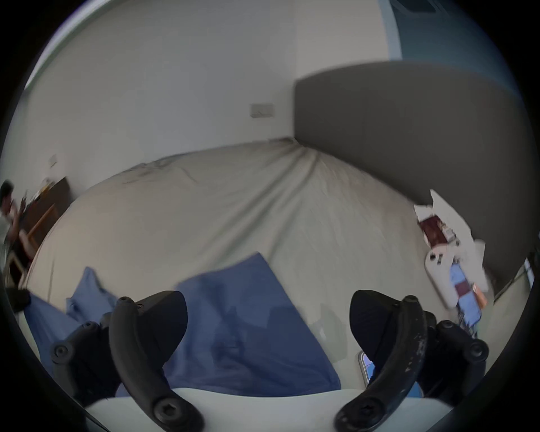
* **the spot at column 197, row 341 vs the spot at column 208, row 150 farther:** The spot at column 208, row 150.
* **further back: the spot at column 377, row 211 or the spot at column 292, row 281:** The spot at column 377, row 211.
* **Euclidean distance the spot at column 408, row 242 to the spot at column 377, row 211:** 121 mm.
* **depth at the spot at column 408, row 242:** 266 mm.
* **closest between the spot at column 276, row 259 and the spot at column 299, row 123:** The spot at column 276, row 259.
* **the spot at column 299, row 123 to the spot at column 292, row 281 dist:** 1101 mm.
